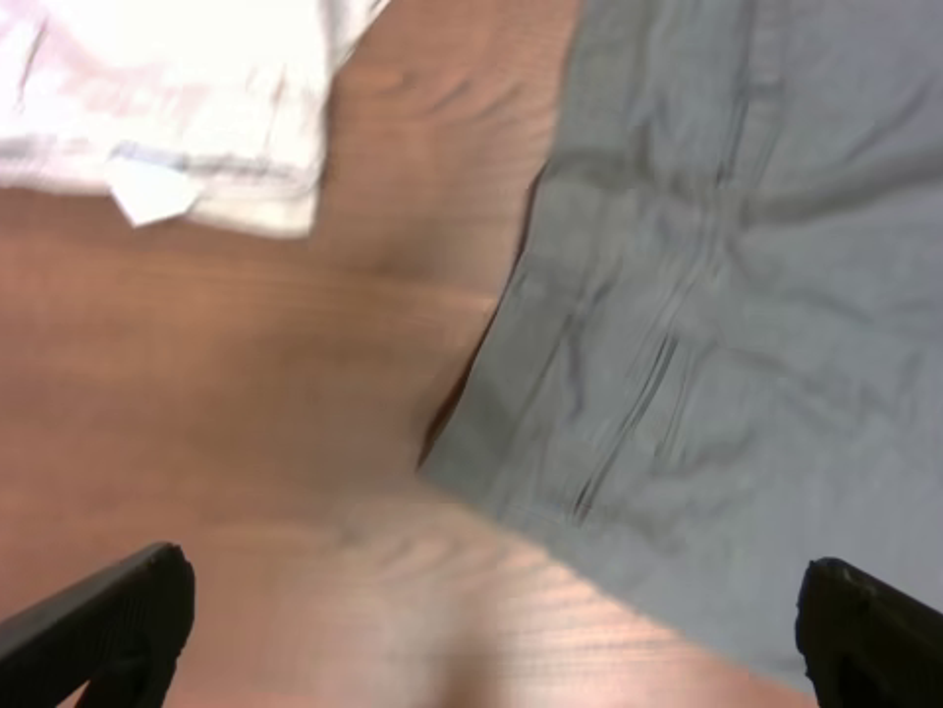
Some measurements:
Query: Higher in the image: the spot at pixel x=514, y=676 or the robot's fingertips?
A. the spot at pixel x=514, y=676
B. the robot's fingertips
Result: B.
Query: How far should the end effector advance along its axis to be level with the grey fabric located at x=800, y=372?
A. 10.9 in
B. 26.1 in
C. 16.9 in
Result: A.
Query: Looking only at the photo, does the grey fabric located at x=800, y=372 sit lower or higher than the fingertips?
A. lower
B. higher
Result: B.
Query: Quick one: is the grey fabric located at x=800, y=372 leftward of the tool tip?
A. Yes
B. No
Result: B.
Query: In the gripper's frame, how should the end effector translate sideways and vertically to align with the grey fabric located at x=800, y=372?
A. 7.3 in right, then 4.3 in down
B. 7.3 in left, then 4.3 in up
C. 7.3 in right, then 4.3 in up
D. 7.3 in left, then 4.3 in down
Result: A.
